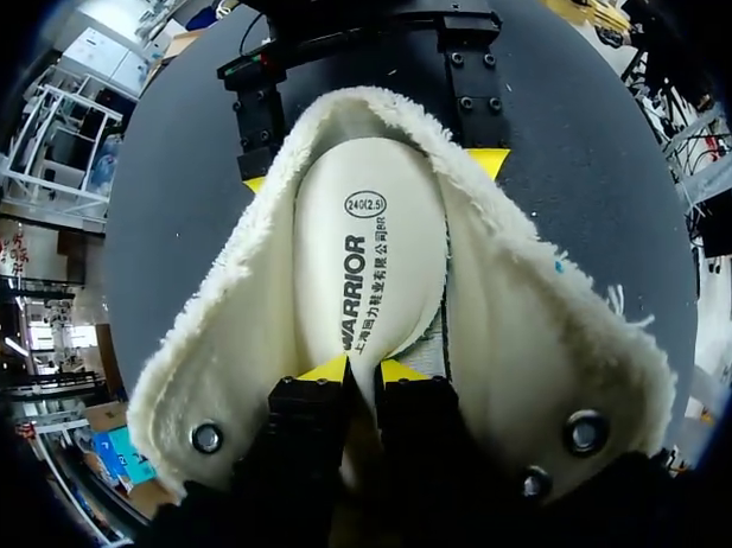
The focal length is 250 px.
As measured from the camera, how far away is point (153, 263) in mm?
182

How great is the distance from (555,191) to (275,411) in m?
0.156

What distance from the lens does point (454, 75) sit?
0.233ft

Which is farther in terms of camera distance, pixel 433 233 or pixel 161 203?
pixel 161 203

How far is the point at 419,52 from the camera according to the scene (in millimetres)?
118

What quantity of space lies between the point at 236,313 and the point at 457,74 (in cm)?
11.7

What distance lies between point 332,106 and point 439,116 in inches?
2.66

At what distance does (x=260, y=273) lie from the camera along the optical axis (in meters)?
0.078

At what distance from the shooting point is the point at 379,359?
0.318ft

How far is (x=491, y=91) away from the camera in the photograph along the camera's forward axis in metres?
0.071

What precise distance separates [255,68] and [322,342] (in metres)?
0.129

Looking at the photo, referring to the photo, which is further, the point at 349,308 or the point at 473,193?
the point at 349,308

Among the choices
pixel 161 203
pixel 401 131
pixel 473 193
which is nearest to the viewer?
pixel 473 193

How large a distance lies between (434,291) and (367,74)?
0.145 metres

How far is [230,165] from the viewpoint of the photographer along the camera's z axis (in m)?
0.154

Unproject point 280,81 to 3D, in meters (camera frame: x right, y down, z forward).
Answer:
(-0.044, -0.099, 0.095)

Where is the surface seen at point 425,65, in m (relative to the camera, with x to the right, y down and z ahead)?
(0.039, -0.134, 0.117)

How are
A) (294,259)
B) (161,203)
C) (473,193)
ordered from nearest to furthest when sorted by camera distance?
1. (473,193)
2. (294,259)
3. (161,203)

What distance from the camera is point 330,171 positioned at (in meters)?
0.102

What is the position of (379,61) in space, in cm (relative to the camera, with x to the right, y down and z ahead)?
(0.9, -14.5, 12.5)

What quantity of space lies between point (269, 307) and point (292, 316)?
1.8 centimetres

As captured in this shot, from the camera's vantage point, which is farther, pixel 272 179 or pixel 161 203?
pixel 161 203

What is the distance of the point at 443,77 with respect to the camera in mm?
115
